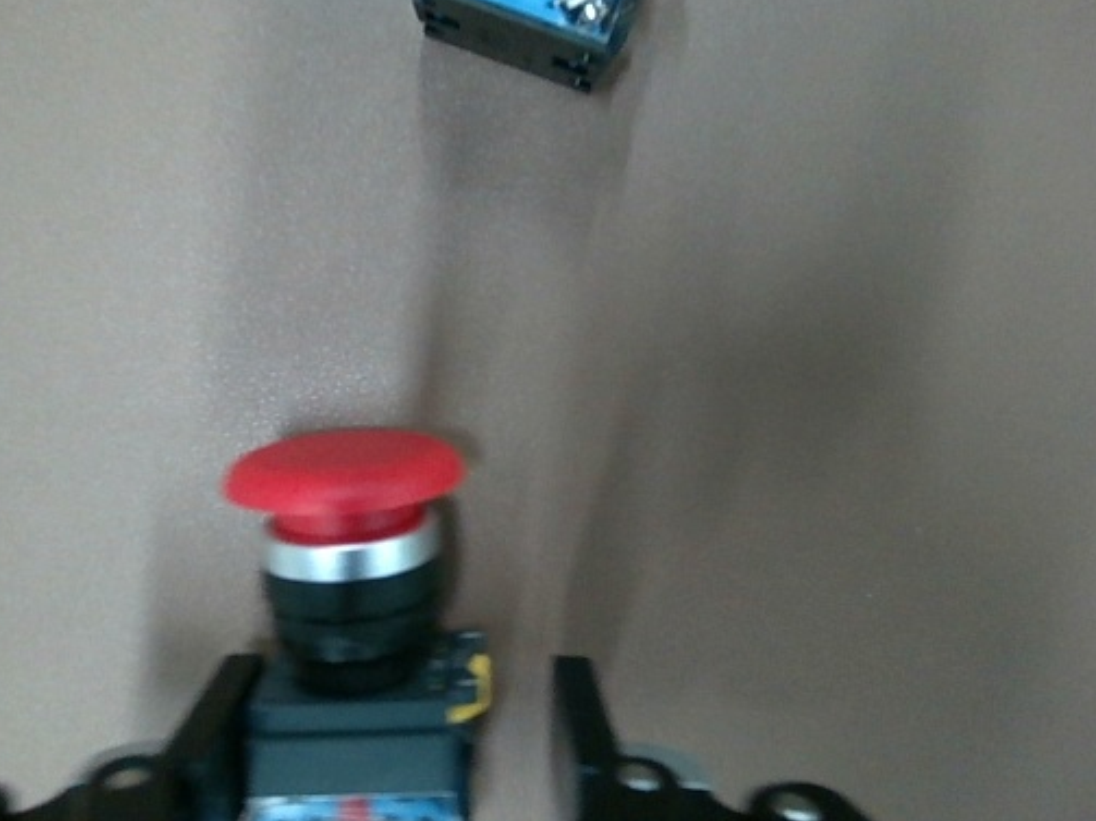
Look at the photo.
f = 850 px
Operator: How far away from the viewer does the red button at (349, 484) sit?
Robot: 126 millimeters.
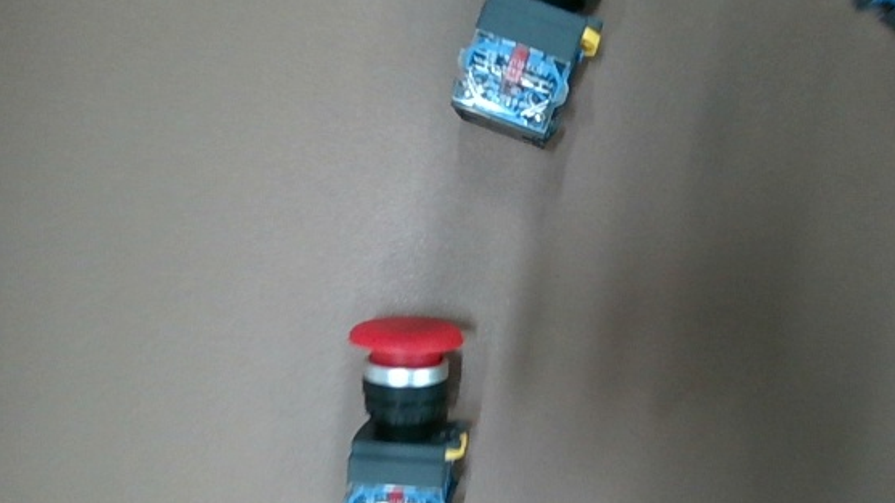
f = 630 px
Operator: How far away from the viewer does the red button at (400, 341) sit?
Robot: 197 millimeters.
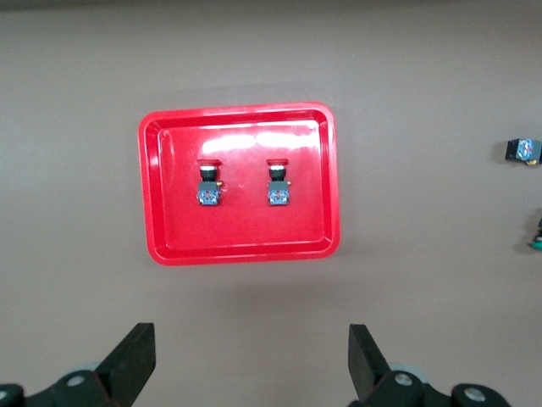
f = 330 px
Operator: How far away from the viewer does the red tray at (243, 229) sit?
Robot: 589 millimeters.
